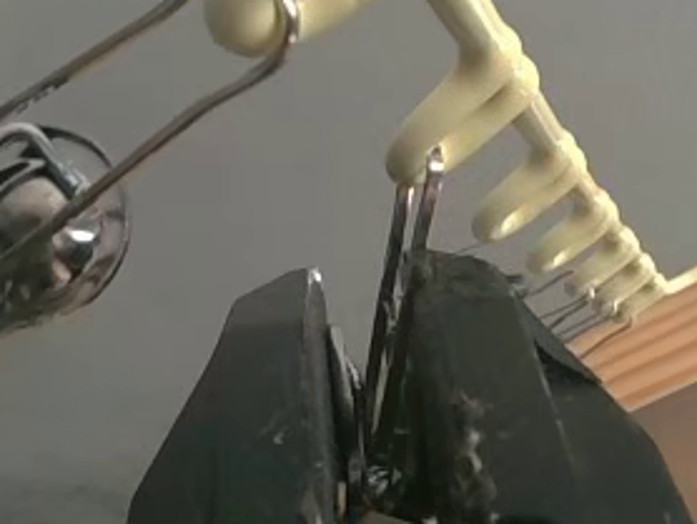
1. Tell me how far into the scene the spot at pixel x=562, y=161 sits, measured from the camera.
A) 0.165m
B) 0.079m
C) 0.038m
A)
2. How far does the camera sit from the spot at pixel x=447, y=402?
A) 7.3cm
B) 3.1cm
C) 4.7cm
A)
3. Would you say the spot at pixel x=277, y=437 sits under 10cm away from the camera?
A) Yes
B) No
A)
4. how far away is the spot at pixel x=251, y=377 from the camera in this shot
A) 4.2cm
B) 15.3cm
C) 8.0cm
C)
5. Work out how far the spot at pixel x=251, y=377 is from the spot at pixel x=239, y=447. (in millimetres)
9mm
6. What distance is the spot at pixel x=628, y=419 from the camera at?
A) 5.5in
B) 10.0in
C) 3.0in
C)
